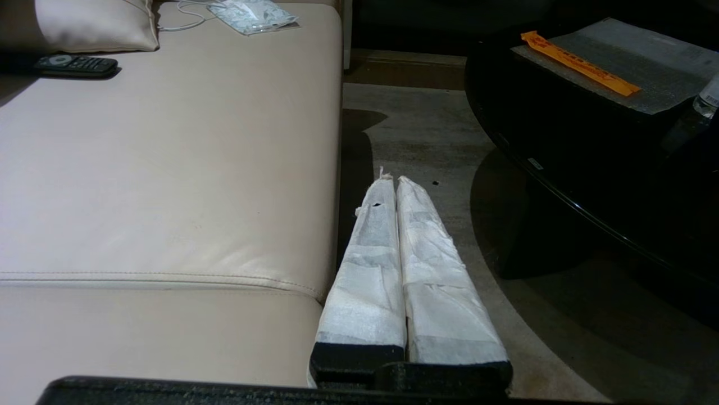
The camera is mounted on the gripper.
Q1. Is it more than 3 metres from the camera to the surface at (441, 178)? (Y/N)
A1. N

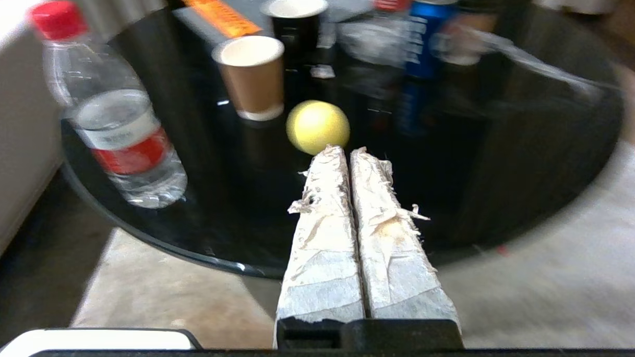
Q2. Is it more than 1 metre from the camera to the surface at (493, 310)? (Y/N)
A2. N

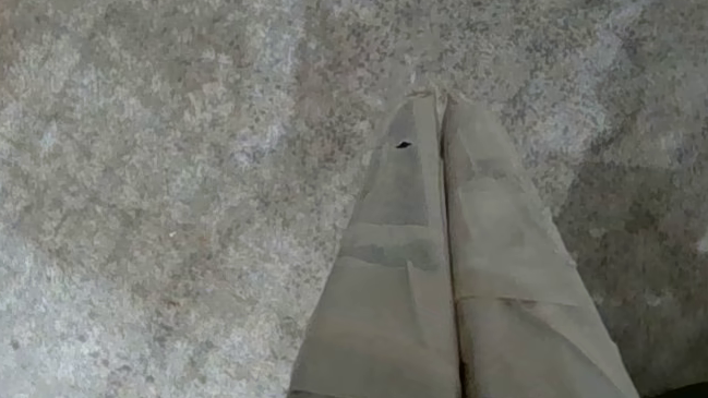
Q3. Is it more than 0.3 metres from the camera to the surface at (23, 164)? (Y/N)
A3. Y

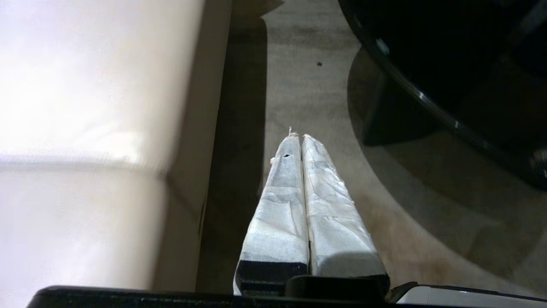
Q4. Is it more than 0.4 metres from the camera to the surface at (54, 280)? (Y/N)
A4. N

